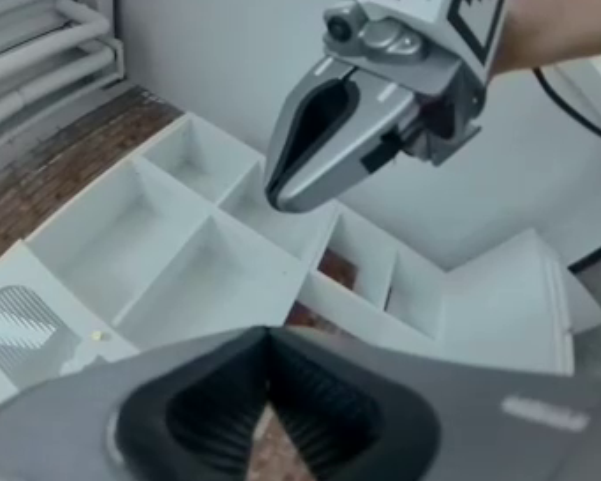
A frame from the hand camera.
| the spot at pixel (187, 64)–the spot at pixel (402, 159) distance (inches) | 45 |
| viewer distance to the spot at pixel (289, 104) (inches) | 7 |
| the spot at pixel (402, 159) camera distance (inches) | 41 |
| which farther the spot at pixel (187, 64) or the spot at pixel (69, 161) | spot at pixel (187, 64) |
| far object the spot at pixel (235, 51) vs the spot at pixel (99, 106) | spot at pixel (99, 106) |
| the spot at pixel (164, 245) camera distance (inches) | 35 |
